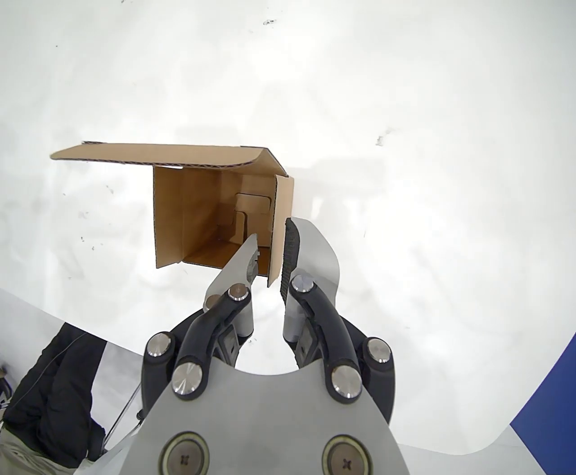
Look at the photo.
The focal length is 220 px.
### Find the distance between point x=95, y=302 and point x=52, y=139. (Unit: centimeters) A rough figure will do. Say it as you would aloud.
twenty-three centimetres

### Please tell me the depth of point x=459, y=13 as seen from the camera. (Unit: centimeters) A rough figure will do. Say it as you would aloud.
eighteen centimetres

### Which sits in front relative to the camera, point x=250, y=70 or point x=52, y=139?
point x=250, y=70

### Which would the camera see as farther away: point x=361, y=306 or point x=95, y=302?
point x=95, y=302

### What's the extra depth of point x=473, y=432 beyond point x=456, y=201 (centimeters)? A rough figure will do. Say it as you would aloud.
four centimetres

